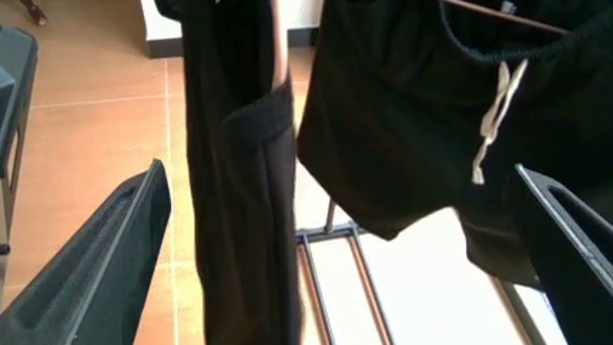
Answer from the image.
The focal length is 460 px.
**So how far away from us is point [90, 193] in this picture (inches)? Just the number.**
58.4

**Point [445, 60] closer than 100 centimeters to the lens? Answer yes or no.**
Yes.

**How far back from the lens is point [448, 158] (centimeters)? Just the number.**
56.3

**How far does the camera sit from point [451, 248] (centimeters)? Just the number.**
139.0

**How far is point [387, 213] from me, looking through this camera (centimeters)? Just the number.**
68.6

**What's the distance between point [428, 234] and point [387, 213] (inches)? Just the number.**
31.3

